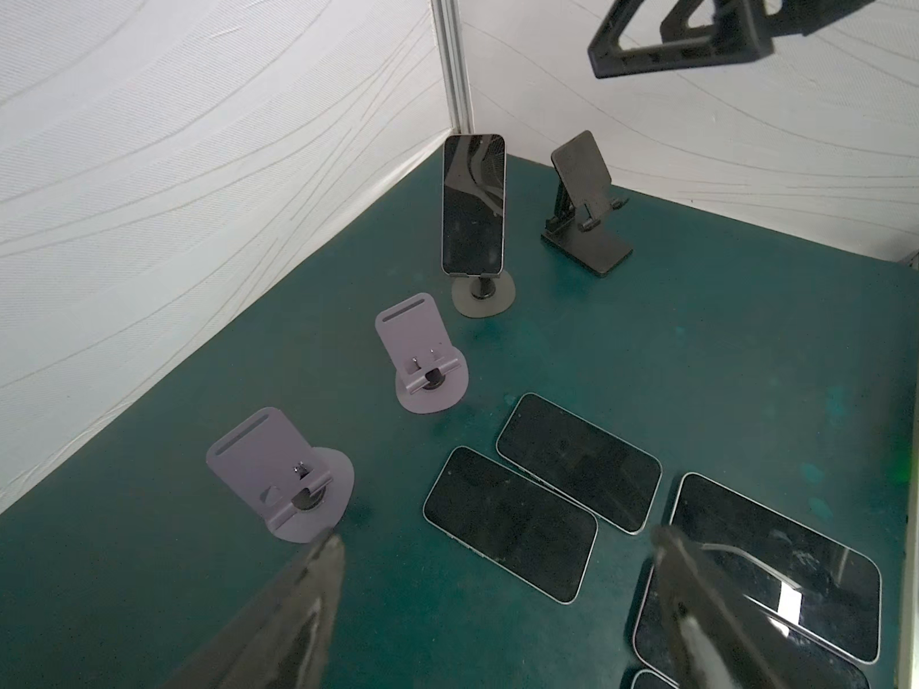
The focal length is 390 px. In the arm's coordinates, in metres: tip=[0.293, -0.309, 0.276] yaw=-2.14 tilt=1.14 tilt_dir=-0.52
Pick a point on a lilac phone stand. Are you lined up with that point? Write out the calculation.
Lilac phone stand: pixel (432, 371)
Spot straight below the gripper: (526, 625)
Offset right in the picture ≈ -0.083 m
Offset up in the picture ≈ 0.195 m
Picture right, in the arm's axes = (cos(yaw), sin(yaw)) = (cos(-2.14), sin(-2.14)) = (-0.539, -0.842)
Picture up, in the arm's axes = (-sin(yaw), cos(yaw)) = (0.842, -0.539)
Move = offset right × picture right + offset up × picture up = -0.083 × (-0.539, -0.842) + 0.195 × (0.842, -0.539) = (0.209, -0.035) m
New position = tip + move = (0.293, -0.309) + (0.209, -0.035) = (0.502, -0.344) m
Length of the move = √(0.209² + (-0.035)²) = 0.212 m
Lined up (within 0.02 m)? 0.212 ≥ 0.02, so no
